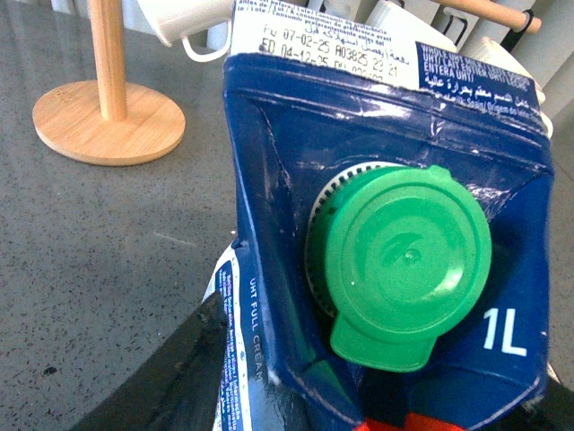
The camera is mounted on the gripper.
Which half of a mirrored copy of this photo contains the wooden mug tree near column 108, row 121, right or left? right
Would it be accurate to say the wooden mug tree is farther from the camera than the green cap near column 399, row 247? yes
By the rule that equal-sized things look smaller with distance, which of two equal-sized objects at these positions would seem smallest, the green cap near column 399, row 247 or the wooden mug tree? the wooden mug tree
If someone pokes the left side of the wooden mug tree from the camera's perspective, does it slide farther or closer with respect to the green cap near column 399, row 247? closer
